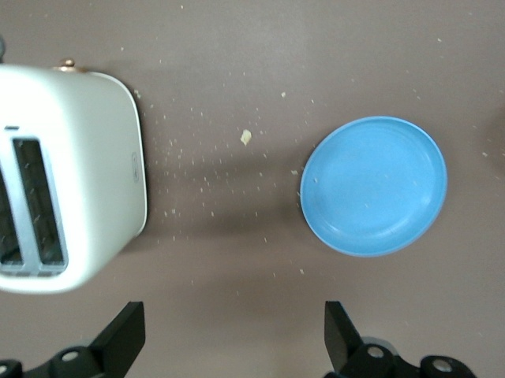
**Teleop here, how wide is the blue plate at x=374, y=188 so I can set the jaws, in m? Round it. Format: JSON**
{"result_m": 0.20}

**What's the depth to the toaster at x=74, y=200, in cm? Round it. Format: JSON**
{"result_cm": 28}

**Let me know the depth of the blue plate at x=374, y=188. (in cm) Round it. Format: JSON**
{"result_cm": 43}

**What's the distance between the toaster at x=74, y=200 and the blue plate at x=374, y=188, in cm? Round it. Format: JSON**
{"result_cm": 37}

